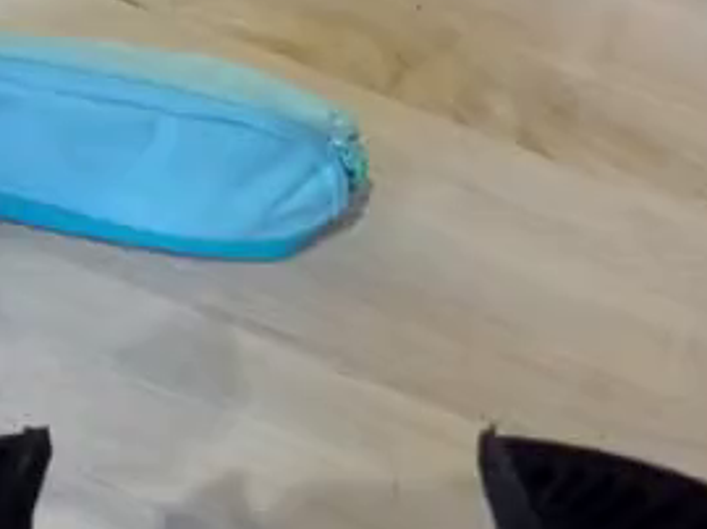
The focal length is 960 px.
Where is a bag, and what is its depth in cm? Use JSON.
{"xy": [92, 140], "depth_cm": 40.6}
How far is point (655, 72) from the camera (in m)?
0.486
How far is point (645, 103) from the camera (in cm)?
48.4
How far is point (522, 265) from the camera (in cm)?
47.5
